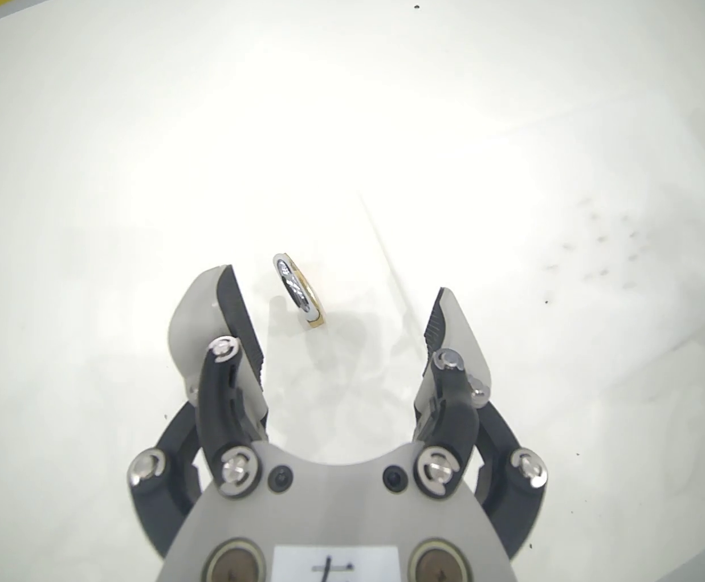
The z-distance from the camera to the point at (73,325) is 17.4 cm.
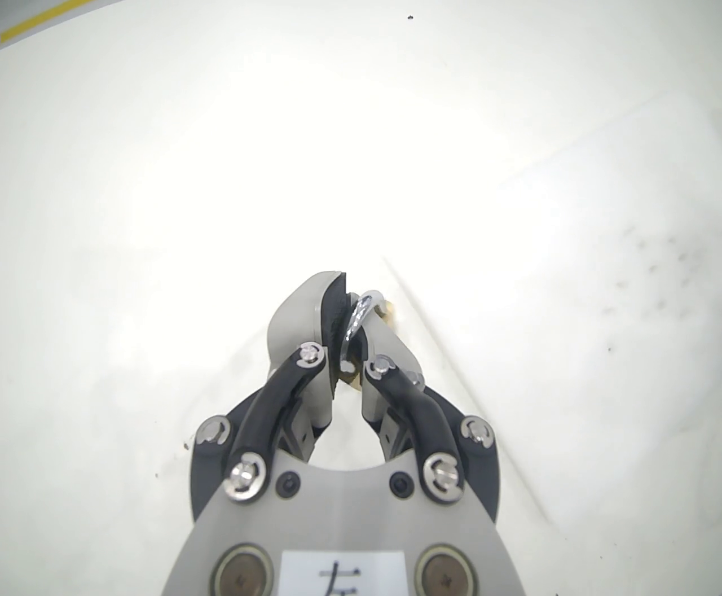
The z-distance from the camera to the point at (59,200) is 17.8 cm.
